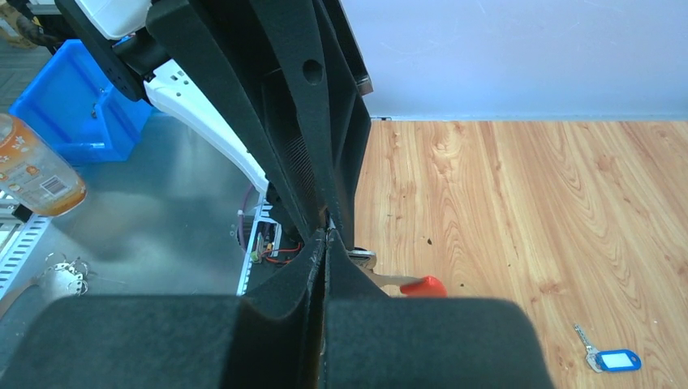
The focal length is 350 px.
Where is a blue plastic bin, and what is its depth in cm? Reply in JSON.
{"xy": [72, 107], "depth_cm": 65.0}
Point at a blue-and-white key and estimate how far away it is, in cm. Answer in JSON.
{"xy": [617, 360], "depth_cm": 39.7}
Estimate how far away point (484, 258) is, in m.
0.484
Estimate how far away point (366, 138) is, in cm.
19.6
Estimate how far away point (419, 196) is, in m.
0.552
